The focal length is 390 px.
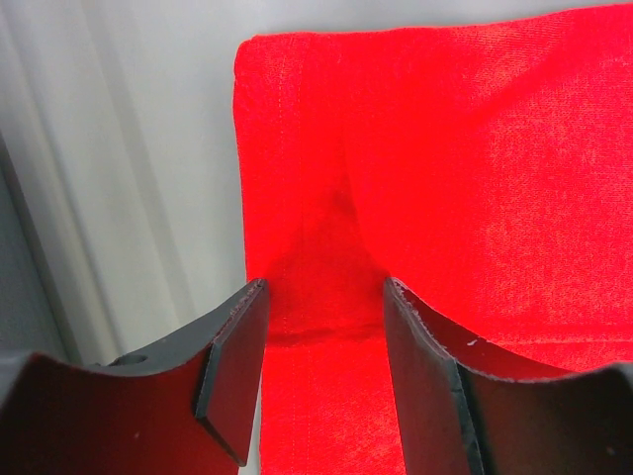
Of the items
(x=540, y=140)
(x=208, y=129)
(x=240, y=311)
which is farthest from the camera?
(x=208, y=129)

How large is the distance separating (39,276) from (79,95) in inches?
3.32

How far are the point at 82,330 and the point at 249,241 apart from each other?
100 millimetres

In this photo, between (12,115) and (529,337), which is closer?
(529,337)

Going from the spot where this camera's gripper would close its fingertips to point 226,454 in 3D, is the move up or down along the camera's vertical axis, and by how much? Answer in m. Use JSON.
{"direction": "down", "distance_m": 0.032}

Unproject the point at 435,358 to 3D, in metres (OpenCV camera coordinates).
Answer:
(0.022, 0.024, 0.076)

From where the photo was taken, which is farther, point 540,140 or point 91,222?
point 91,222

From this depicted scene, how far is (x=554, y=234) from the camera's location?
137 mm

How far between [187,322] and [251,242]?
0.052 metres

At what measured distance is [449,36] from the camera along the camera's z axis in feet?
0.417

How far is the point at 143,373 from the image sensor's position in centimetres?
5.5

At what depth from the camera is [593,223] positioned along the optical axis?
0.441 feet

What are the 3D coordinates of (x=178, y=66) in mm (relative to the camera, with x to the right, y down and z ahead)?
(-57, -68, 152)

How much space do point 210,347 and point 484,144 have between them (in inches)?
4.37

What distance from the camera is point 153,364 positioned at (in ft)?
0.223

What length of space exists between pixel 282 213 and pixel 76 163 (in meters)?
0.097

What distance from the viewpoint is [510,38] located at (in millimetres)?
124

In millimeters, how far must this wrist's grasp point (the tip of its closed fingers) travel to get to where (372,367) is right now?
39

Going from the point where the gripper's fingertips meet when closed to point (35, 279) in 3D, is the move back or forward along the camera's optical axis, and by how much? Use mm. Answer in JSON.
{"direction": "forward", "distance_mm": 24}

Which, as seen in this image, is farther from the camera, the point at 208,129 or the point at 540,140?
the point at 208,129

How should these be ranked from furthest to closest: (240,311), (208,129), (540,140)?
(208,129), (540,140), (240,311)

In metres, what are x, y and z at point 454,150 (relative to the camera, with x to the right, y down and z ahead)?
(0.047, -0.031, 0.136)

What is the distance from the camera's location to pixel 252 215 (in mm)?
149

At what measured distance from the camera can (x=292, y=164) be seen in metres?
0.144

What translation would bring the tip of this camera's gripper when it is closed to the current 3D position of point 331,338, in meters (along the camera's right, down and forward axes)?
(0.003, 0.021, 0.006)

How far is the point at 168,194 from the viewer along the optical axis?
0.530ft

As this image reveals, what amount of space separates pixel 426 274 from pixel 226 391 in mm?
86
